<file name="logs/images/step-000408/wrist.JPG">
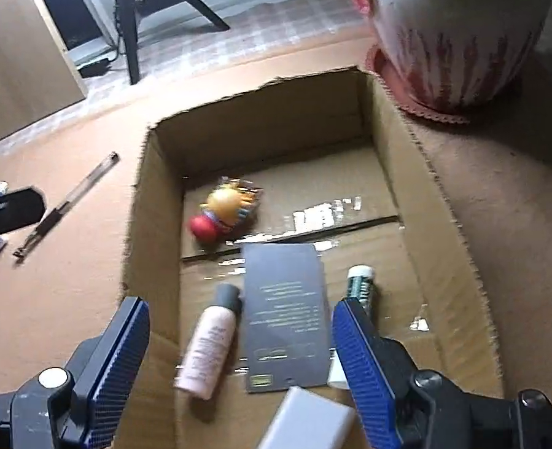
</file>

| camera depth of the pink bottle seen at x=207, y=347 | 20.7 centimeters. |
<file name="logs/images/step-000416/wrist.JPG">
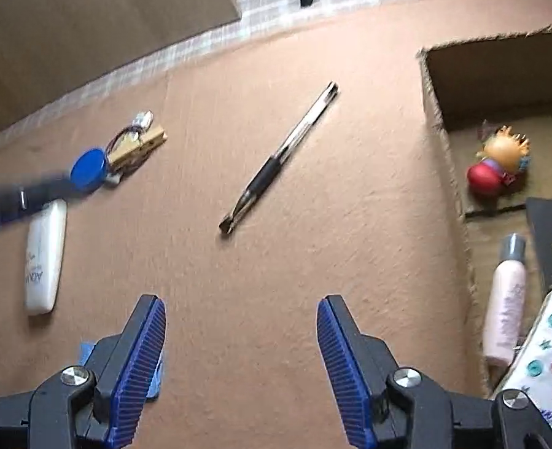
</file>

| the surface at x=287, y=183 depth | 27.7 centimeters. |
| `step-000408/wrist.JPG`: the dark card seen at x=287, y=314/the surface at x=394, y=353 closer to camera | The surface at x=394, y=353. |
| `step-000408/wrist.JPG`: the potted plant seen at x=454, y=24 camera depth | 19.7 centimeters. |
